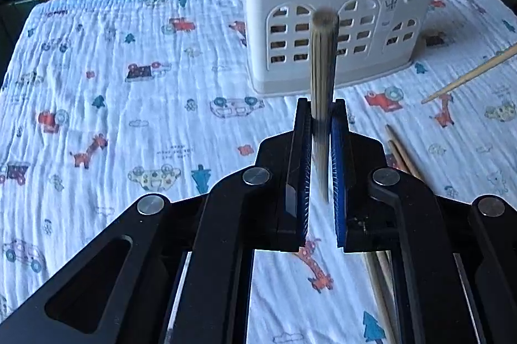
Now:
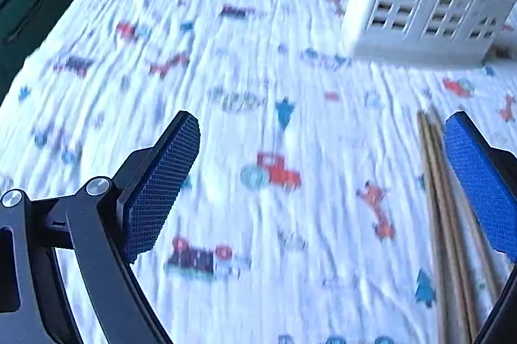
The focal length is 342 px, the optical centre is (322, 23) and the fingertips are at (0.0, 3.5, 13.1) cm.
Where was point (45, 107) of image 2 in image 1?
[3, 222]
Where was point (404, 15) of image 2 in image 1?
[303, 46]
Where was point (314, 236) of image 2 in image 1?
[254, 298]
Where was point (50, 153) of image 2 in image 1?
[22, 265]
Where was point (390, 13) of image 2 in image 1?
[286, 49]
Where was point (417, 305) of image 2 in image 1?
out of view
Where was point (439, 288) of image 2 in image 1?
[386, 325]
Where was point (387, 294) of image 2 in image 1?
[336, 339]
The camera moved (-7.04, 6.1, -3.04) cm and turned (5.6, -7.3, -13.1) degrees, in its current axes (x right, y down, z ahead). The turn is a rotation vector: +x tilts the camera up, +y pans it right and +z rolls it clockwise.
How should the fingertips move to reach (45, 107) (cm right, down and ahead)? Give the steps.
Same point in image 1: (3, 222)
Lens distortion: too large to triangulate
Depth by eye ≈ 22.4 cm
Right of the camera ≈ -24.9 cm
Down from the camera ≈ 7.6 cm
From the fingertips = (right, down, depth) − fingertips = (-24.9, 7.6, 22.4) − (0.0, 3.5, 13.1) = (-24.9, 4.1, 9.3) cm
Between the fingers? no
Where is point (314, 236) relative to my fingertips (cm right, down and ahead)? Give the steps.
Same point in image 1: (254, 298)
Lens distortion: too large to triangulate
Depth by eye ≈ 20.9 cm
Right of the camera ≈ -0.5 cm
Down from the camera ≈ 15.1 cm
From the fingertips = (right, down, depth) − fingertips = (-0.5, 15.1, 20.9) − (0.0, 3.5, 13.1) = (-0.5, 11.6, 7.8) cm
Between the fingers? no
